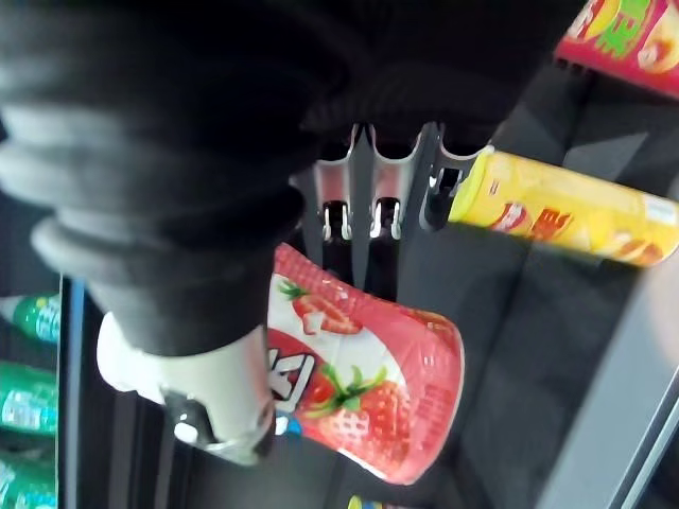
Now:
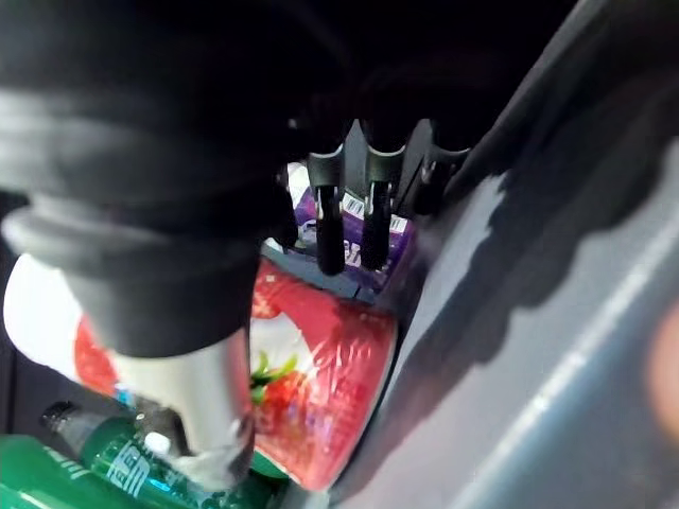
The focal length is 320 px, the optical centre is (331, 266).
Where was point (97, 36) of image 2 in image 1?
on the gripper
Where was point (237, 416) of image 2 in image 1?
on the gripper
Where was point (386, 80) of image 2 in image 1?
on the gripper
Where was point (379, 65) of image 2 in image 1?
on the gripper
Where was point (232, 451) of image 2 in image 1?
on the gripper
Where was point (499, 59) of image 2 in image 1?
on the gripper
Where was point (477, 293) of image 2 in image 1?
on the gripper
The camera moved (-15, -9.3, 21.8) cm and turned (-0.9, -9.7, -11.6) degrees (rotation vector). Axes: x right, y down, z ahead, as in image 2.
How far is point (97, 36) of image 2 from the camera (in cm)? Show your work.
Match in image 1: it moves with the camera, so can't triangulate
Estimated depth ≈ 3.6 cm
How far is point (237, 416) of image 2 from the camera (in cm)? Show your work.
Match in image 1: it moves with the camera, so can't triangulate
Estimated depth ≈ 8.0 cm
